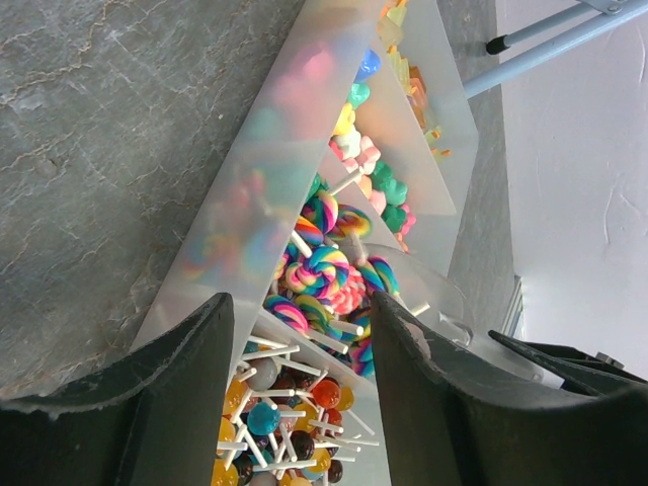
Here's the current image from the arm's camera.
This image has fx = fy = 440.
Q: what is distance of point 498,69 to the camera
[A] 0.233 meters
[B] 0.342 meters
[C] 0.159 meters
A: B
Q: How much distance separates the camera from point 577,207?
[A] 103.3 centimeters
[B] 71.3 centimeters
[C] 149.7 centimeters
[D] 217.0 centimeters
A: B
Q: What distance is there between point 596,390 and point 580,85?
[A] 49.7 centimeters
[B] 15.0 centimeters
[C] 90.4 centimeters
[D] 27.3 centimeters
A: A
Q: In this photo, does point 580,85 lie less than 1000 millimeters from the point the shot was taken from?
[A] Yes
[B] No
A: A
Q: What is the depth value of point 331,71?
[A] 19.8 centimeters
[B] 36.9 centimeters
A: A
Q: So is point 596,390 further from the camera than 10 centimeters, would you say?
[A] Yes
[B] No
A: A
